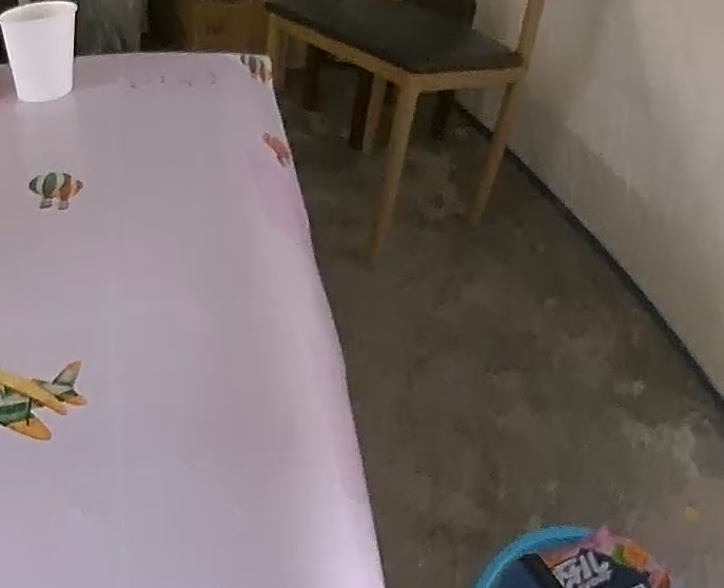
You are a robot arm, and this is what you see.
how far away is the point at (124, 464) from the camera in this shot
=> 0.236 m
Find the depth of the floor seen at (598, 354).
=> 1.106 m
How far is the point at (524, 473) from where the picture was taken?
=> 0.859 m
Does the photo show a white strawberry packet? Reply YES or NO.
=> NO
